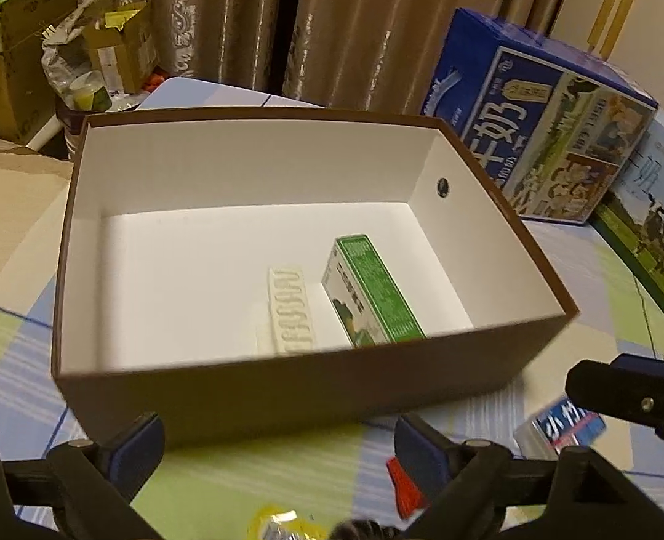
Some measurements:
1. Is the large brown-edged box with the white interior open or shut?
Open
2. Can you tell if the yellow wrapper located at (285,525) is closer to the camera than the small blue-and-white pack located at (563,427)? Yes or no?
yes
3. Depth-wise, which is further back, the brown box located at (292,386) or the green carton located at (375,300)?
the green carton
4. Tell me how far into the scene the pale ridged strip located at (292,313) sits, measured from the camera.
approximately 339mm
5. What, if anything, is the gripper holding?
Nothing
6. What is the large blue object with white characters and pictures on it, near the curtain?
It is a printed cardboard carton.
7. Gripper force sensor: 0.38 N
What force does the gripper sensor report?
The gripper sensor reports a force of 0.38 N.
